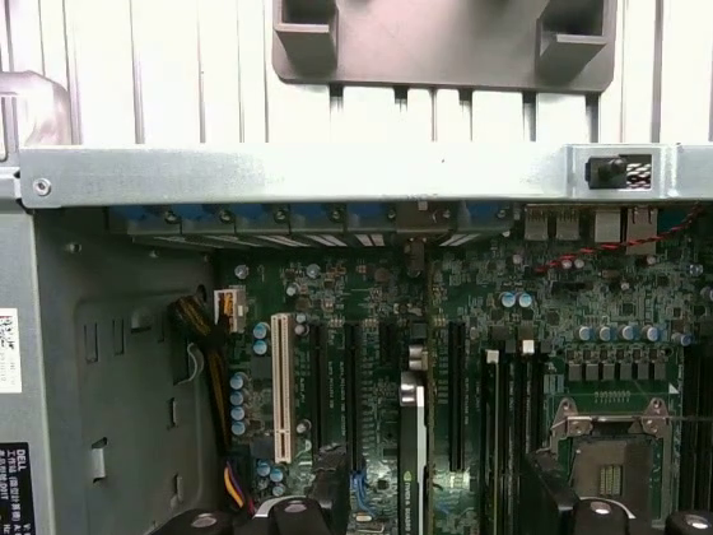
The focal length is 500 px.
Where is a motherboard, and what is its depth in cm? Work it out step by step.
Position in the image: (446, 359)
Endpoints: (232, 433), (686, 383)
Size in pixels = √((686 − 232)² + (433 − 383)²) = 457 px
Actual size ≈ 27.6 cm
Distance = focal length × actual size / size in pixels = 500 × 27.6 / 457 = 30.2 cm
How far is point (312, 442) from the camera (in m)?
0.298
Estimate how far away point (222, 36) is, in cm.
30.0
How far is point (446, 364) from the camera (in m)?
0.300
